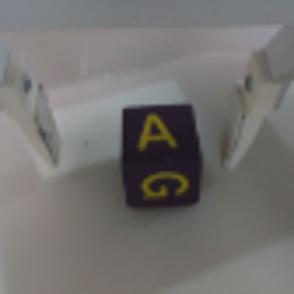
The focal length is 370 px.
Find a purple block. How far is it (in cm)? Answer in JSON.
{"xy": [166, 155], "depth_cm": 15.4}
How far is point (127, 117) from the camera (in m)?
0.169
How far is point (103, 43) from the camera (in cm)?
23.4
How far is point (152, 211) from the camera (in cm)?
17.6
